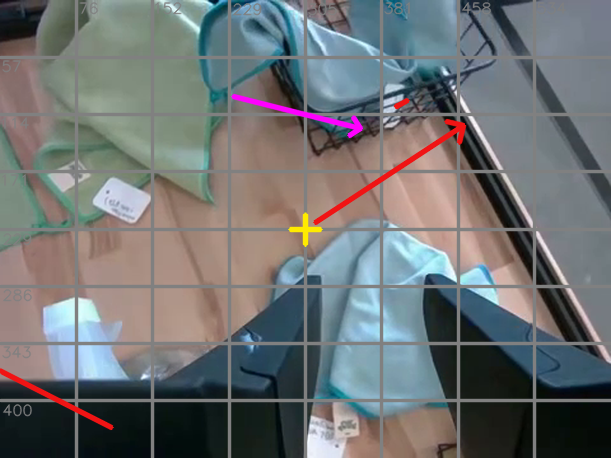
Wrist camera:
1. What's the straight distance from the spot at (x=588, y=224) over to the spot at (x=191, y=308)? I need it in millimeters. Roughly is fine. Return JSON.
{"value_mm": 1572}
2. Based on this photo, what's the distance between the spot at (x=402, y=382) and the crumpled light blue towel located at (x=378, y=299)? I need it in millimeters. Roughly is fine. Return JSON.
{"value_mm": 83}
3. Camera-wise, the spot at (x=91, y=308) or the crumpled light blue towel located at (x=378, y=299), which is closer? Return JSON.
{"value": "spot at (x=91, y=308)"}
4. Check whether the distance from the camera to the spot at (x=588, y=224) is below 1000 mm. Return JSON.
{"value": false}
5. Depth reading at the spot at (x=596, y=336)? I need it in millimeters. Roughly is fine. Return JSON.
{"value_mm": 439}
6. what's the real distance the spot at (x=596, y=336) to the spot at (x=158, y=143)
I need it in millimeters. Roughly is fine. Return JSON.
{"value_mm": 530}
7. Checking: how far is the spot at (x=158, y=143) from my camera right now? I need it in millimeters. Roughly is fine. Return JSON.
{"value_mm": 453}
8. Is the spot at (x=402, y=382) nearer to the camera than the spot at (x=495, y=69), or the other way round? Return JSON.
{"value": "spot at (x=402, y=382)"}
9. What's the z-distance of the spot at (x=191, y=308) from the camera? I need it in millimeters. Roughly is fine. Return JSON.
{"value_mm": 421}
